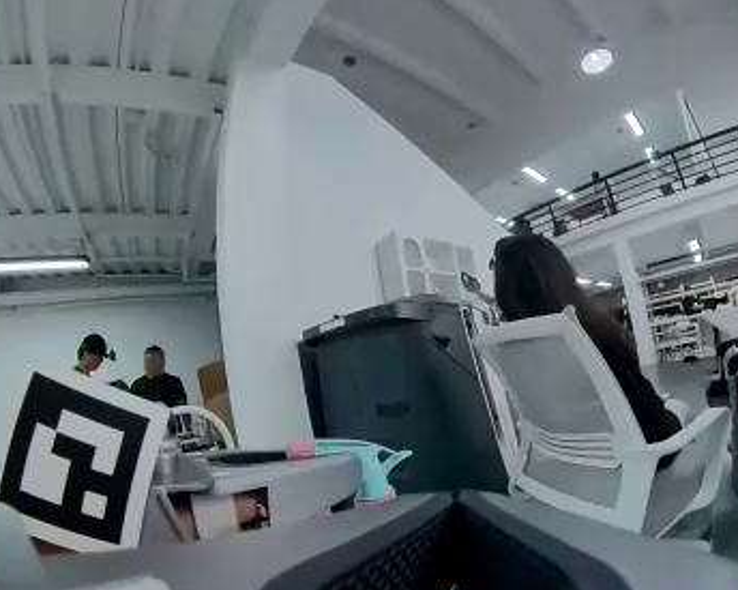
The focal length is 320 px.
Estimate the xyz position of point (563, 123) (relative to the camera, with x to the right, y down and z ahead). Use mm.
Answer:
(3308, -3265, 4906)

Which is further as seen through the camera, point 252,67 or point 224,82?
point 224,82

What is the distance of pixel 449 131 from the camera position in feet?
21.218

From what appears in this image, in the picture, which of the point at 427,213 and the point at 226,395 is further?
the point at 427,213

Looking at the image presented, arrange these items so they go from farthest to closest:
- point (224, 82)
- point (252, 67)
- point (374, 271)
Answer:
point (374, 271) → point (224, 82) → point (252, 67)

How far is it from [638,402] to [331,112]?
3114 mm

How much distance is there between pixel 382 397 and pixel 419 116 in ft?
21.141

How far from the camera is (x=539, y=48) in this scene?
14.171ft

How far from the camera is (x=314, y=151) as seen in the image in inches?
101.64

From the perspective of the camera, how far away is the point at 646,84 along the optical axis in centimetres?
355.9

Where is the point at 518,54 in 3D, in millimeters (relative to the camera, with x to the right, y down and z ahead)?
(2234, -4175, 4517)

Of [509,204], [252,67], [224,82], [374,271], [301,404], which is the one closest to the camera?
[301,404]

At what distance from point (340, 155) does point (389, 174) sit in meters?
0.512

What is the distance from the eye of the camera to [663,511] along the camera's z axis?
1.330 feet

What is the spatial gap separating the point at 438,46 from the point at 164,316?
5.489 metres

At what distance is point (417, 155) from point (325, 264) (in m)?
1.764

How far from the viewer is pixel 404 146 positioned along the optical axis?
323.8 cm

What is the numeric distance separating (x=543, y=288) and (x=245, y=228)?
107.0 cm

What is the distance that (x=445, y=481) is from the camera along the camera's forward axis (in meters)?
0.822

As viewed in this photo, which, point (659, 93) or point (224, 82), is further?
point (659, 93)

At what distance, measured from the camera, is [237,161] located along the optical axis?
4.236ft

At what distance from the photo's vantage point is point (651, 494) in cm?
41.0

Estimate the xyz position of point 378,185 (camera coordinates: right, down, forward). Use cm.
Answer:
(6.3, -97.0, 287.6)
